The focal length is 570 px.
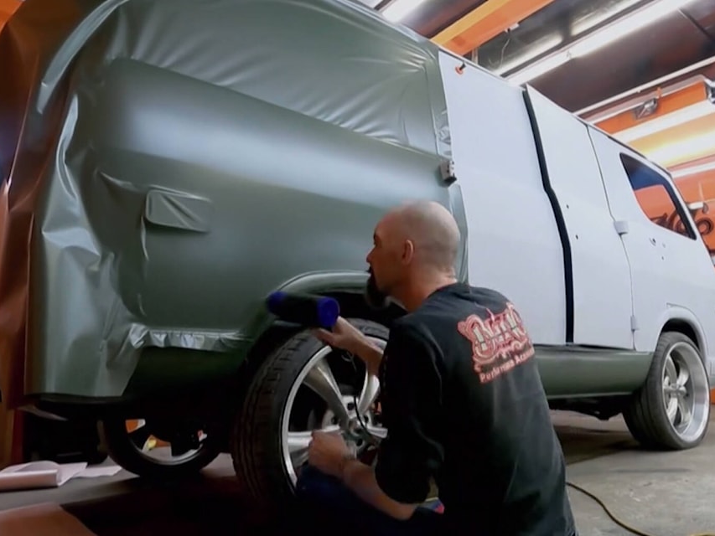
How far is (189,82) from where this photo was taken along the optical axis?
1376 millimetres

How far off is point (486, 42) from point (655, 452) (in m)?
4.20

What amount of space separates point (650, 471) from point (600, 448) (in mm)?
812

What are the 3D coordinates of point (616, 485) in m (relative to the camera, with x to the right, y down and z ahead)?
(1.08, 0.91, 2.39)

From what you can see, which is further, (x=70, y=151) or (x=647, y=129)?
(x=647, y=129)

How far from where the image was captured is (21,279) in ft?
3.80

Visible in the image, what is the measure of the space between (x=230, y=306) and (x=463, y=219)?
2.95 feet

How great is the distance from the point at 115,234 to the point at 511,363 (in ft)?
2.83

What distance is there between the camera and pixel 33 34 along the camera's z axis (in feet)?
4.44

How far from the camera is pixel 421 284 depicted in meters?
1.24

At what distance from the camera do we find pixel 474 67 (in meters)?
2.36

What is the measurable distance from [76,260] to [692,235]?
12.6 feet

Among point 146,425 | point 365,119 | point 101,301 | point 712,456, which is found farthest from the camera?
point 712,456

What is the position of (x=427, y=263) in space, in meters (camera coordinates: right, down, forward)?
(0.15, -0.01, 1.24)

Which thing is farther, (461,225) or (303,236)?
(461,225)

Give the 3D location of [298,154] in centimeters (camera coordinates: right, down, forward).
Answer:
(-16, -30, 151)

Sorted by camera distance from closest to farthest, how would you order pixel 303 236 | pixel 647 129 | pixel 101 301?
pixel 101 301 < pixel 303 236 < pixel 647 129

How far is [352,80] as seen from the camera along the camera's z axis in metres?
1.76

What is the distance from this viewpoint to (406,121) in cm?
187

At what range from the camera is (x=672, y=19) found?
18.7ft

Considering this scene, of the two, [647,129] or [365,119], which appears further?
[647,129]

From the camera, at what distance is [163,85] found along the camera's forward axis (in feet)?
4.35

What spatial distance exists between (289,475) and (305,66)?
3.66 ft
